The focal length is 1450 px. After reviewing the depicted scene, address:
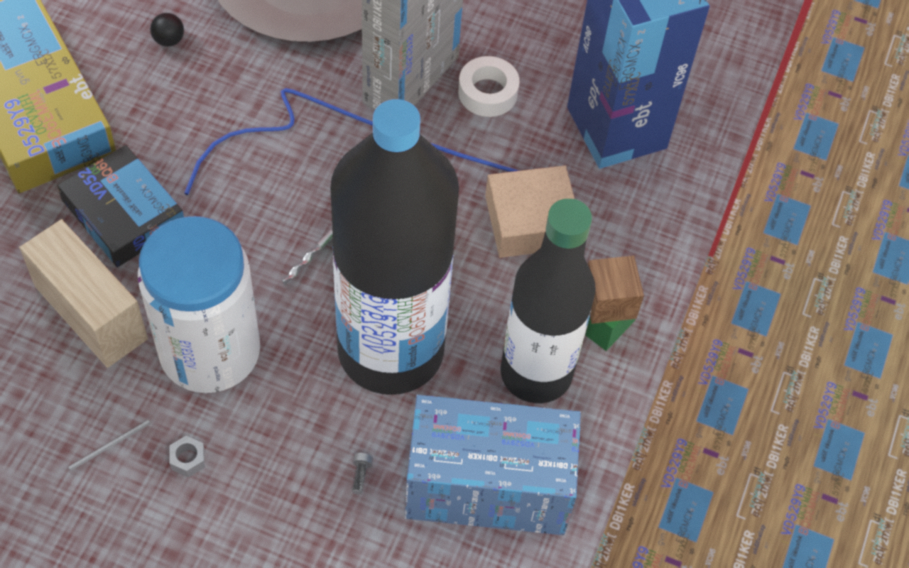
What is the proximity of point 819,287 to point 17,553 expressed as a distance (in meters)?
1.410

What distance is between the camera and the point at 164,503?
1116mm

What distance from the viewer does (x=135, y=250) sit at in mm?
1218

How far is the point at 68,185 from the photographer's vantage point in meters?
1.228

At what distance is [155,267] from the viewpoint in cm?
105.3

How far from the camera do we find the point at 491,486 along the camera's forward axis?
1052mm

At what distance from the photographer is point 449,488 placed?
105.8 centimetres

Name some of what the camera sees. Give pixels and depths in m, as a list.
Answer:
- bottle (393,253): 0.984 m

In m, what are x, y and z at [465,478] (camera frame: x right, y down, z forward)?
(0.008, 0.141, 1.055)

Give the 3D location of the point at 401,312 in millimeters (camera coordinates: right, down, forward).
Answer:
(-38, 21, 1056)

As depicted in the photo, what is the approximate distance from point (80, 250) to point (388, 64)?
303mm

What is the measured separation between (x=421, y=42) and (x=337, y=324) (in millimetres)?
274

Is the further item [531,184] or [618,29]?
[531,184]

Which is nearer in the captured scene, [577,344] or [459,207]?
[577,344]

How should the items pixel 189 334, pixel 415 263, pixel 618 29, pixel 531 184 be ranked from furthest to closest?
pixel 531 184
pixel 618 29
pixel 189 334
pixel 415 263

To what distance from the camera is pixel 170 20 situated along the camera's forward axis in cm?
131.8

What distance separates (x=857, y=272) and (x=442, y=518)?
126.3cm

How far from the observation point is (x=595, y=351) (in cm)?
120.1
